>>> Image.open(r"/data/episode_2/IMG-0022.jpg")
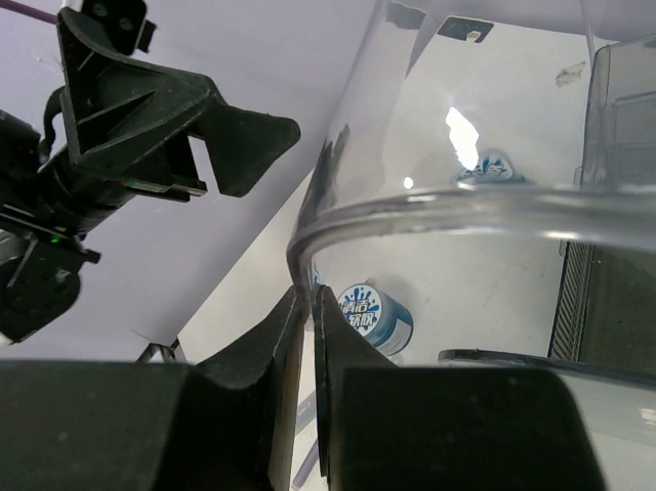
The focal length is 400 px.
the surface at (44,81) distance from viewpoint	45.5cm.
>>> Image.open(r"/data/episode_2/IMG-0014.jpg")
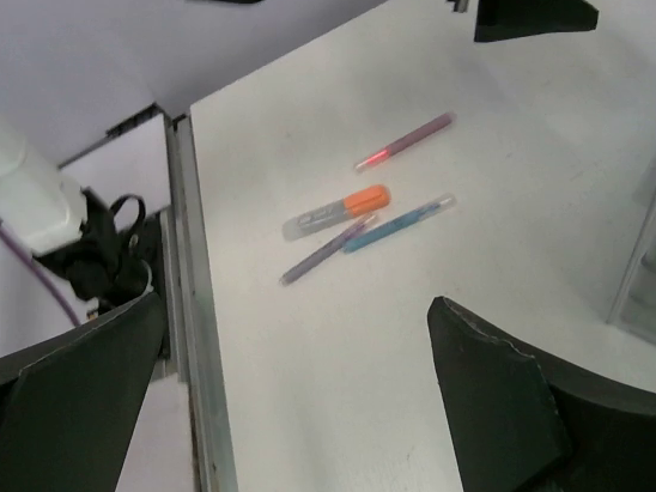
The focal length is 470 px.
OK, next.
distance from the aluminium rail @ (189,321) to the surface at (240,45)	41.4cm.
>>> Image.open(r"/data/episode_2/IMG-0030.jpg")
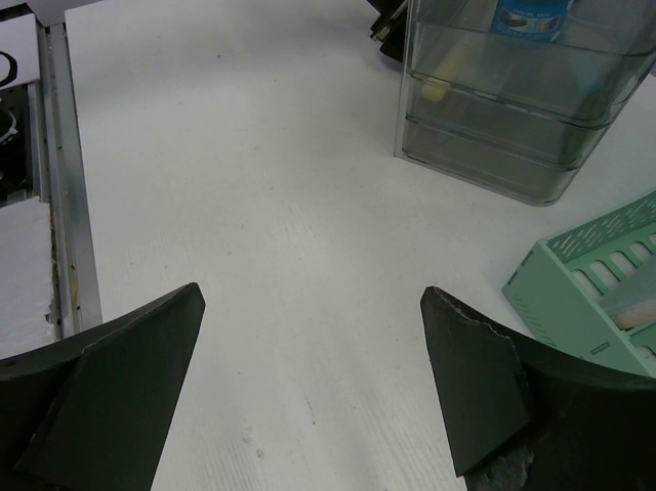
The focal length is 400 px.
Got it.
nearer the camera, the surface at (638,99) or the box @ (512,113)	The box @ (512,113).
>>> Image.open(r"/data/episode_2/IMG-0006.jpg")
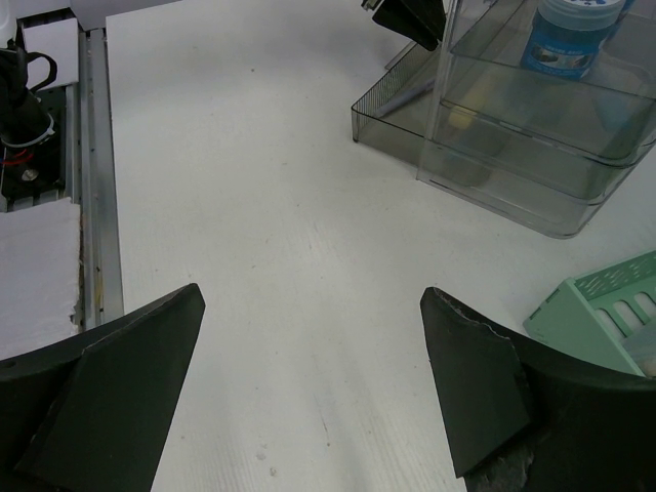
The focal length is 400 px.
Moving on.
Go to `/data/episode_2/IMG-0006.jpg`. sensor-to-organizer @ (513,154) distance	37.1cm.
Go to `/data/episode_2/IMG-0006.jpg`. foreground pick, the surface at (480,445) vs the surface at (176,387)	The surface at (480,445).
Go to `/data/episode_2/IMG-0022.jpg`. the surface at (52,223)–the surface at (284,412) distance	30.0cm.
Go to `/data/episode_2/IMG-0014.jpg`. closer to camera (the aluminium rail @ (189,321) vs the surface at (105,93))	The aluminium rail @ (189,321).
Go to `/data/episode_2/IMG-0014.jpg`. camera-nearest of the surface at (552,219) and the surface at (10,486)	The surface at (10,486).
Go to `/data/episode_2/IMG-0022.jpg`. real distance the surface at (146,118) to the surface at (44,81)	36.9cm.
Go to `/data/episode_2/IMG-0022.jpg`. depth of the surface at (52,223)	29.0cm.
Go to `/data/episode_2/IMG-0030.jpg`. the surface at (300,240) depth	41.1cm.
